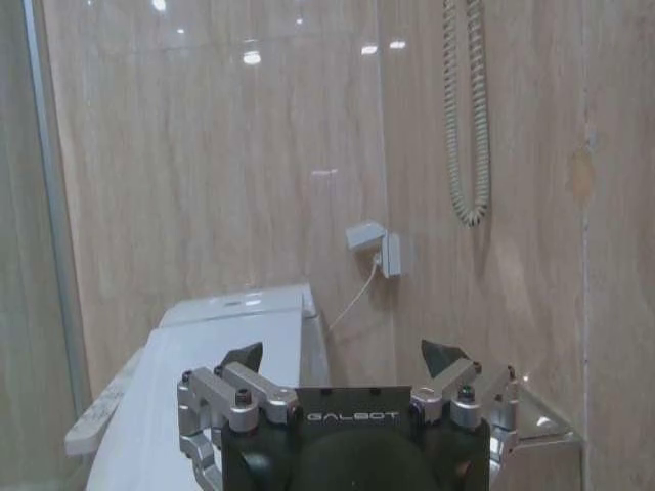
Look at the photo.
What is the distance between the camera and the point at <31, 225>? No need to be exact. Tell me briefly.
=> 97 centimeters, roughly.
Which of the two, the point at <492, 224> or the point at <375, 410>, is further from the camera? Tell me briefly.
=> Probably the point at <492, 224>.
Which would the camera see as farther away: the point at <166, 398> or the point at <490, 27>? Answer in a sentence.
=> That would be the point at <166, 398>.
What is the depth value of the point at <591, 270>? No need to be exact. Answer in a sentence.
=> The camera is 27 centimeters from the point at <591, 270>.
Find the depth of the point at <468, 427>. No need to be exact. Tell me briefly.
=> Looks like 12 centimeters.
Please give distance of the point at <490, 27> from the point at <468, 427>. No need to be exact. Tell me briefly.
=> roughly 42 centimeters
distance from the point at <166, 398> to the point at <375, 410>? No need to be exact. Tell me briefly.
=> About 70 centimeters, straight-line.
